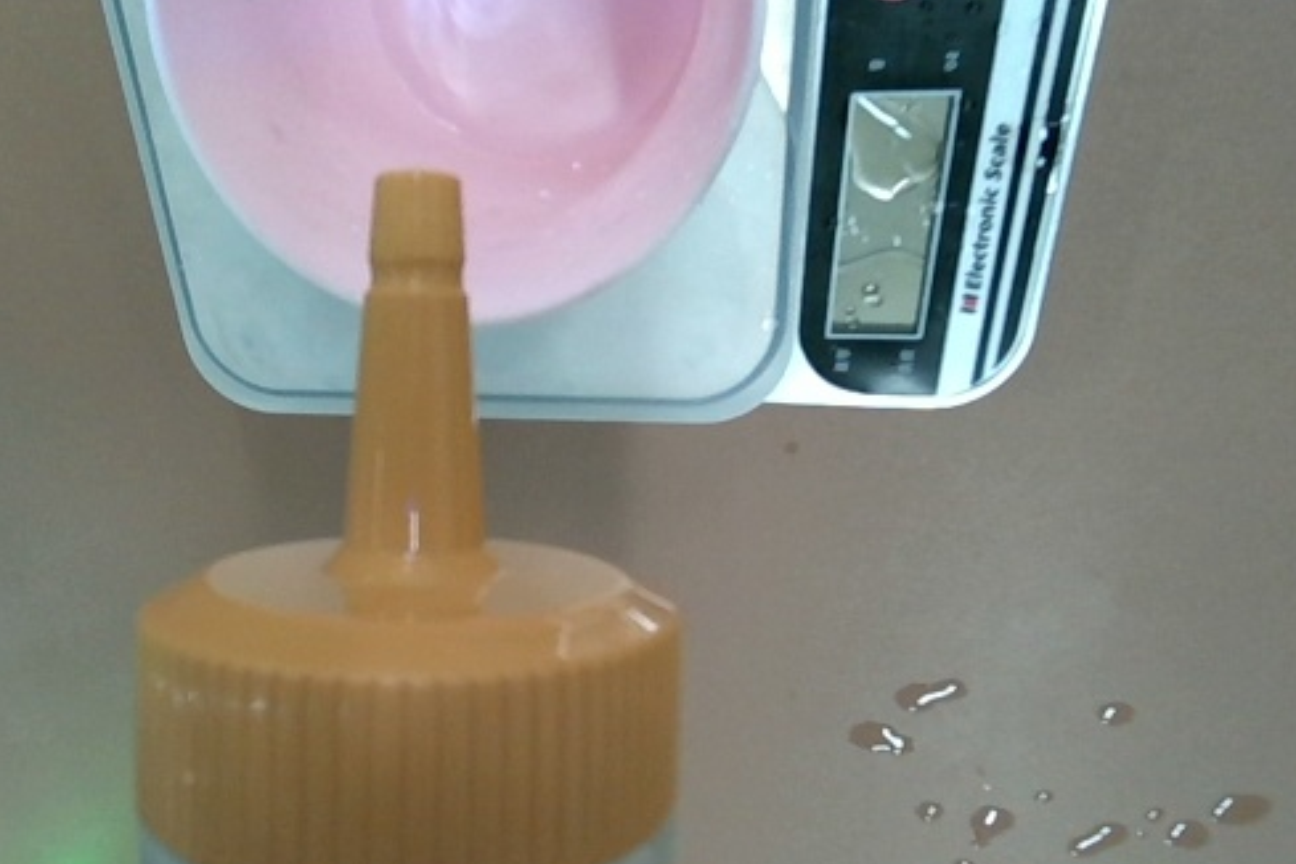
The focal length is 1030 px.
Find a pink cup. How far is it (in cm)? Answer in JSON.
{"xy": [526, 17], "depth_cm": 19.3}
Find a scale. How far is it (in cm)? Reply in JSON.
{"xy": [860, 261], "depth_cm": 22.8}
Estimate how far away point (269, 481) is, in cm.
31.9
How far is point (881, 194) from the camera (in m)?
0.22
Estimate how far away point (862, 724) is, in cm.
32.4
